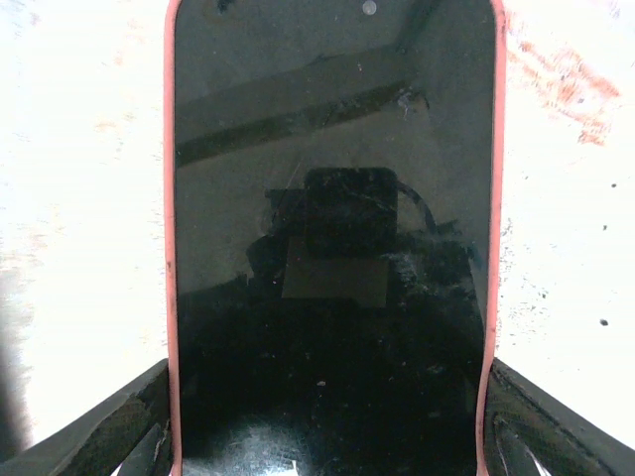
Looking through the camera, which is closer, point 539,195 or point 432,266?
point 432,266

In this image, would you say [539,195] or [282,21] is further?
[539,195]

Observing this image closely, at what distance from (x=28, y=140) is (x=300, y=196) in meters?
0.09

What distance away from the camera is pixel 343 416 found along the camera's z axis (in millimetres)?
93

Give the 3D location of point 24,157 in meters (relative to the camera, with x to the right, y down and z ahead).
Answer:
(-0.092, -0.025, 0.119)

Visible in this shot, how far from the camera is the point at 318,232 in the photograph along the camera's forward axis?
0.09 m

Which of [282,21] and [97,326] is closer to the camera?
[282,21]

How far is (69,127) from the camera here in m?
0.12

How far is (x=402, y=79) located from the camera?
0.300 ft

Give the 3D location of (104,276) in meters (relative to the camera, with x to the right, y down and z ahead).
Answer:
(-0.067, 0.012, 0.120)

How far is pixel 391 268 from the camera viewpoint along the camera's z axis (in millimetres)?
91

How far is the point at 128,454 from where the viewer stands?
0.07 m

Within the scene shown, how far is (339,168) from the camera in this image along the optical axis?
92mm

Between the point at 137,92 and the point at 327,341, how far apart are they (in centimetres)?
9.3

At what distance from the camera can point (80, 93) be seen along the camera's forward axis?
11.8 cm

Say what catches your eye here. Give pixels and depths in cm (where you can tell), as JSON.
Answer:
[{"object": "black glass-fronted phone", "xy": [332, 248]}, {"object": "salmon-pink rubbery phone case", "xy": [171, 248], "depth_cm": 9.5}]

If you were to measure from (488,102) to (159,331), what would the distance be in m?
0.11

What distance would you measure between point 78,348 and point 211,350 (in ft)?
0.19
